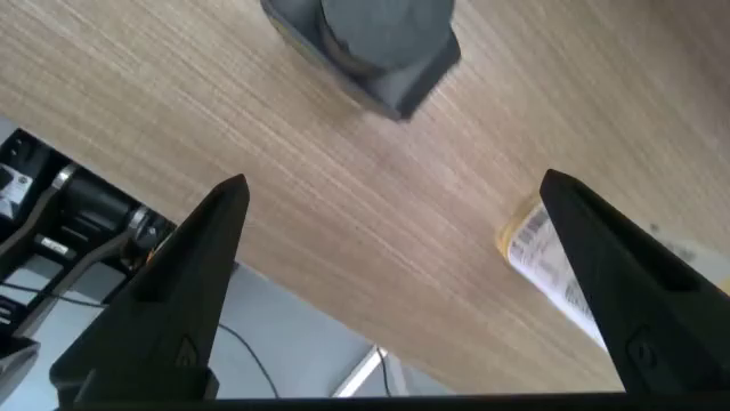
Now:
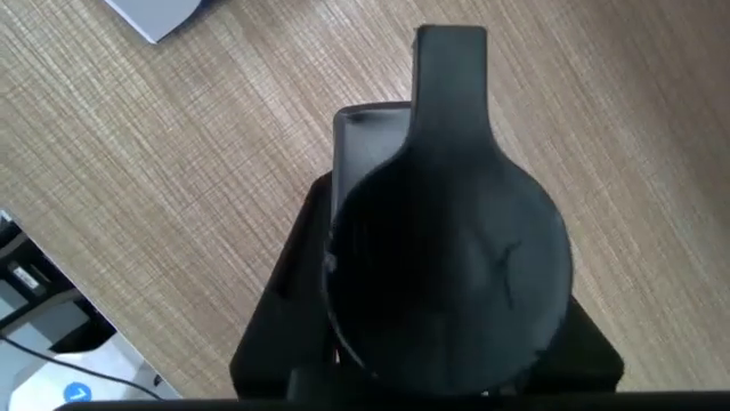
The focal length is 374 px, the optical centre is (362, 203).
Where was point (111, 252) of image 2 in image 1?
[91, 113]
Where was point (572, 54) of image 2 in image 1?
out of view
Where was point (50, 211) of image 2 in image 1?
[27, 89]
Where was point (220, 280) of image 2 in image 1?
[188, 115]
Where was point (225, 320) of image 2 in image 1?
[204, 148]
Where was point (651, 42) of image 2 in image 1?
out of view
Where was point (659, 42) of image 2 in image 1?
out of view
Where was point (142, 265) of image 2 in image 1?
[120, 118]
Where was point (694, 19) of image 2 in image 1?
out of view
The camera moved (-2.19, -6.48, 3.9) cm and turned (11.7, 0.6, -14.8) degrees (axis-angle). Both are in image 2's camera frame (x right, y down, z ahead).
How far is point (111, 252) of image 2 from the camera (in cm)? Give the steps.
Match in image 1: (91, 113)
Lens distortion: small
Corrected for the turn = (91, 113) rotated by (-11.7, -0.6, 14.8) degrees = (119, 126)
Disparity in y = 126 - 252 = -126 px
Pixels from centre = 126 - 203 = -77 px
Depth = (focal length * move down - pixels from centre * move ahead) / disparity = (374 * (-6.48) - (-77) * 3.9) / (-126) = (-2423.52 - (-300.3)) / (-126) = -2123.22 / (-126) = 16.9 cm
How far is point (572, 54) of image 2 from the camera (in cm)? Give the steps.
Match in image 1: out of view, so can't triangulate
Depth ~ 18.1 cm
